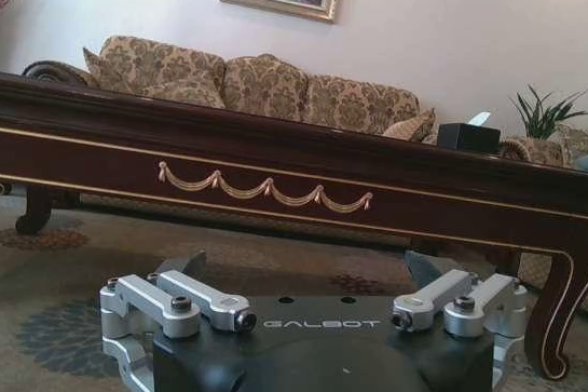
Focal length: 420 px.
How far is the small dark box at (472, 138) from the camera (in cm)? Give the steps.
Physical size ≈ 16.2 cm
Edges: (438, 133), (499, 142)
Apparent size = √((499 − 438)² + (142 − 133)²) = 62 px
Depth = focal length × physical size / apparent size = 420 × 16.2 / 62 = 109.7 cm
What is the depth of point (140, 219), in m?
1.977
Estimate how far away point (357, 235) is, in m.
2.088
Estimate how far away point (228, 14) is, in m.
2.879
